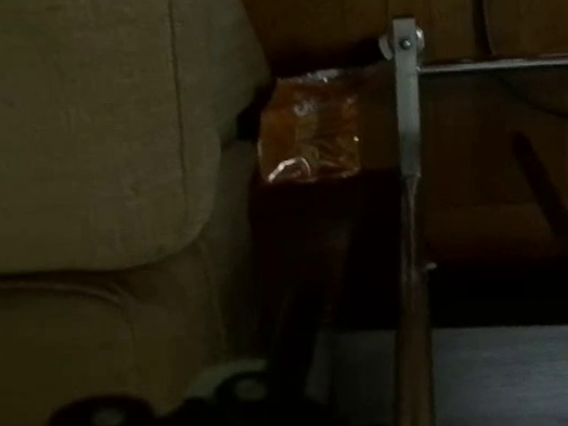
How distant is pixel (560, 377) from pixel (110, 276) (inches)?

approximately 13.6 inches

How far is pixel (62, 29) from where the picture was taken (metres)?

approximately 0.535 metres

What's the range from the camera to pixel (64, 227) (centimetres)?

approximately 58.3 centimetres

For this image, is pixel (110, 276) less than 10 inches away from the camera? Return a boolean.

false

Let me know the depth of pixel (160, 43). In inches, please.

approximately 21.7 inches

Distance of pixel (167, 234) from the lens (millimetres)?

approximately 595 millimetres

